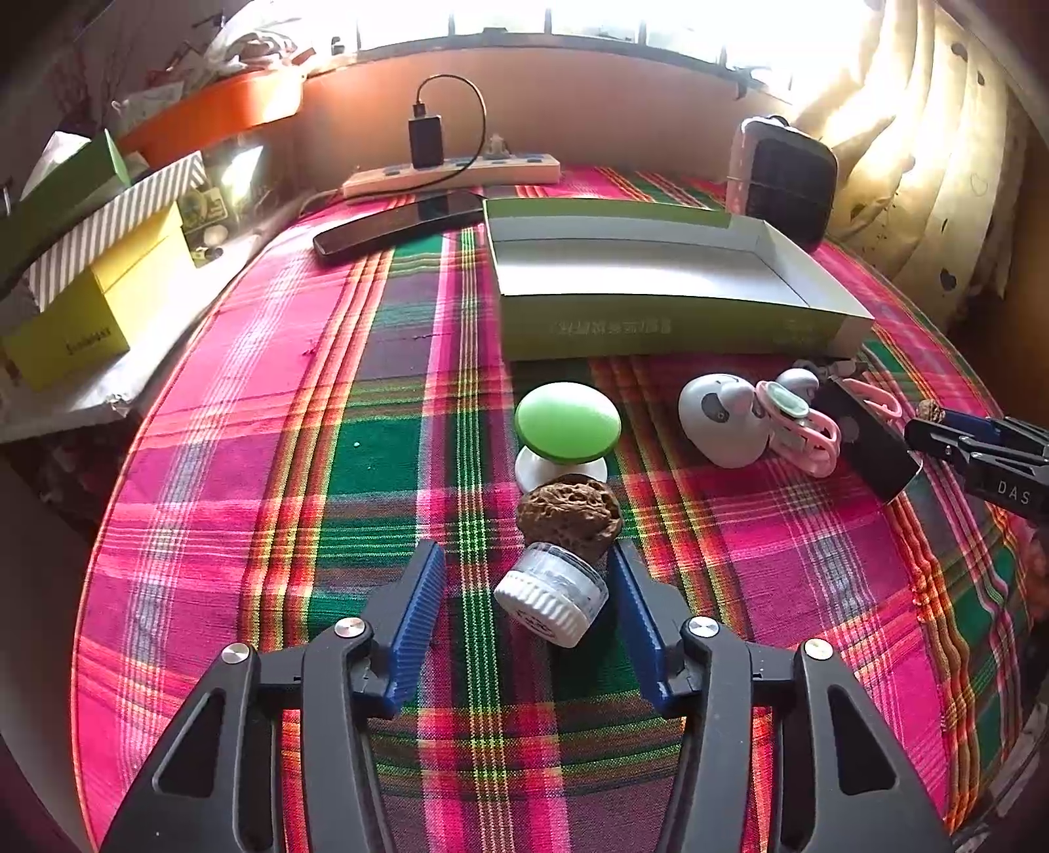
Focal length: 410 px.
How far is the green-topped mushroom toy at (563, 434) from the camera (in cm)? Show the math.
Physical span ≈ 3.2 cm
Opposite edges: (521, 440), (621, 426)
Span in pixels = √((621 − 521)² + (440 − 426)²) = 101 px
Depth = focal length × physical span / span in pixels = 410 × 3.2 / 101 = 13.0 cm
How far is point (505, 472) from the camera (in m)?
0.148
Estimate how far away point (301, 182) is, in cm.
46.1
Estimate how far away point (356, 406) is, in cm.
16.9
